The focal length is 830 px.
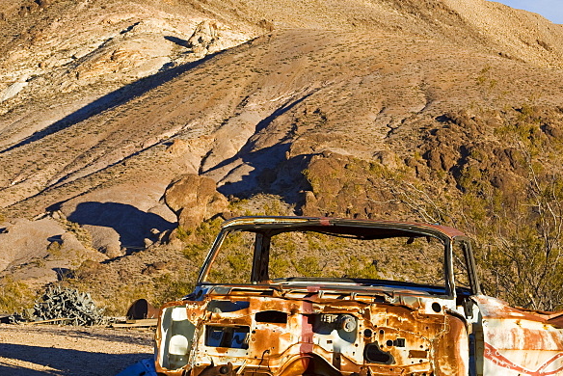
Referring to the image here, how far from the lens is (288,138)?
41327 mm

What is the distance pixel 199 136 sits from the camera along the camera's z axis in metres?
43.6

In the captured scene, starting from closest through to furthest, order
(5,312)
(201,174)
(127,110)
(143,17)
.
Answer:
(5,312)
(201,174)
(127,110)
(143,17)

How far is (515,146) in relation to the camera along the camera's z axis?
54.2ft

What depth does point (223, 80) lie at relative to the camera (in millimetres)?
50874

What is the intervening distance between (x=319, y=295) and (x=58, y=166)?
40049 millimetres

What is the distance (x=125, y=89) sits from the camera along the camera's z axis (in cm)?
5671

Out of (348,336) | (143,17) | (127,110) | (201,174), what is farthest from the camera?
(143,17)

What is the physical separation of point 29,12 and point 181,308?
7378 cm

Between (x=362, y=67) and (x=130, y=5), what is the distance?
93.0 ft

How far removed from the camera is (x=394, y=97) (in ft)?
147

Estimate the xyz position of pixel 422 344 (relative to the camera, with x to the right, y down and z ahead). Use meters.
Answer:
(0.90, 1.00, 5.28)

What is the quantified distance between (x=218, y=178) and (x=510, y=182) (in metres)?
13.2

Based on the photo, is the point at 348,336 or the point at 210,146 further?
the point at 210,146

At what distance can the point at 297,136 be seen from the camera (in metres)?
40.8

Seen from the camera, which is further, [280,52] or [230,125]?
[280,52]

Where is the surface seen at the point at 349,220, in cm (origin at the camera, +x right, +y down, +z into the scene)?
(50, 24, 617)

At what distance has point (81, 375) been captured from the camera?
28.9ft

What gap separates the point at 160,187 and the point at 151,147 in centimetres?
561

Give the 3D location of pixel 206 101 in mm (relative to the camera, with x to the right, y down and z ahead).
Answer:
(-4334, -4985, 48030)

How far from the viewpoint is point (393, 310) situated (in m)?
5.29

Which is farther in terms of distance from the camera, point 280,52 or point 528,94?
point 280,52

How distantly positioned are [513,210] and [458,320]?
9.79 meters
